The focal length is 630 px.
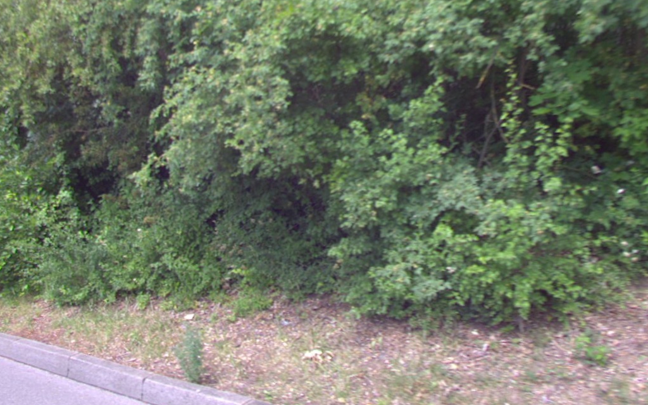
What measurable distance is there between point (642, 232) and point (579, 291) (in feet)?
2.32

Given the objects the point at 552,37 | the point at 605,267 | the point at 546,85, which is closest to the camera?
the point at 552,37

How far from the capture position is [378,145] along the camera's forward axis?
4494 millimetres

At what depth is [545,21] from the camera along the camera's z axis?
398cm

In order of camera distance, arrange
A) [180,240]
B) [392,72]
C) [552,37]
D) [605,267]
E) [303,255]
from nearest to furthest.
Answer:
[552,37], [605,267], [392,72], [303,255], [180,240]

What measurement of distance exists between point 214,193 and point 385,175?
2118 mm

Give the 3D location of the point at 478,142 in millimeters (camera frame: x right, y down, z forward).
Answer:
(1125, -436, 4822)

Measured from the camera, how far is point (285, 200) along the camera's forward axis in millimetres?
6081

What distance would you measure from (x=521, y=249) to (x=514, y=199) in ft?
1.39

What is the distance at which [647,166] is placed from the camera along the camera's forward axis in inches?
184

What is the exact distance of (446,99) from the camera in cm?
448

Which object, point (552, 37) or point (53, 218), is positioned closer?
point (552, 37)

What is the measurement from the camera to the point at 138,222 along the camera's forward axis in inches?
281

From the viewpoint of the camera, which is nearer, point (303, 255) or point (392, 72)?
point (392, 72)

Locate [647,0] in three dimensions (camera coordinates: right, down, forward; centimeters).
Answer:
(187, -115, 391)

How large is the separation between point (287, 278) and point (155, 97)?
2811 millimetres

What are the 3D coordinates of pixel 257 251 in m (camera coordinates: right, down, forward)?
(-0.64, 0.45, 5.93)

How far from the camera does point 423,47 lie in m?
4.56

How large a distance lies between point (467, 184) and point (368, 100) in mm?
1020

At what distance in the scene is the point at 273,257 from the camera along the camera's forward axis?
19.3 ft

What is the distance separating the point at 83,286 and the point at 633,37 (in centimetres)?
554

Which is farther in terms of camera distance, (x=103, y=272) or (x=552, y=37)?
(x=103, y=272)

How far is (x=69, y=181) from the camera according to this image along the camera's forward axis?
7.75 metres
